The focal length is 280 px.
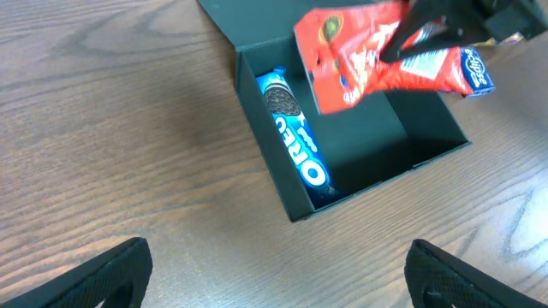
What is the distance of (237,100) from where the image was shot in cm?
35.6

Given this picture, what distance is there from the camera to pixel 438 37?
226 mm

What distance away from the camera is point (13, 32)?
33.7 centimetres

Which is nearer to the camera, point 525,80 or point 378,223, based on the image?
point 378,223

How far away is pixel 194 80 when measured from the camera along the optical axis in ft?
1.16

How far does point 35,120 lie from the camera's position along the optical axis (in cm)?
30.9

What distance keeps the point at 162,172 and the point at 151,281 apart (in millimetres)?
113

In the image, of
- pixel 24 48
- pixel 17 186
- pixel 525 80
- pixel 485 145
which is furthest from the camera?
pixel 525 80

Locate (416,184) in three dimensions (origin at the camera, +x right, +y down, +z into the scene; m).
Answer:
(0.182, 0.038, 0.359)

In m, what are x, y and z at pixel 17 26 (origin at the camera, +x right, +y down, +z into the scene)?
(-0.318, -0.159, 0.340)

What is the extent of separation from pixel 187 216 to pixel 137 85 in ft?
0.57

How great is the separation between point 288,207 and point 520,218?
0.32 m

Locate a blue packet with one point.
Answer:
[478,73]

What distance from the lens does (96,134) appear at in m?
0.31

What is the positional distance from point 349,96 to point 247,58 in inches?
4.67

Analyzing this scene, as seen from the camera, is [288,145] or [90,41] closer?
[288,145]

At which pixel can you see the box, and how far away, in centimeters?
(376,146), 36.6 centimeters

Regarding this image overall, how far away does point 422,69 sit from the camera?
267 mm

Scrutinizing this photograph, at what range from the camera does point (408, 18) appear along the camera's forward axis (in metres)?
0.21
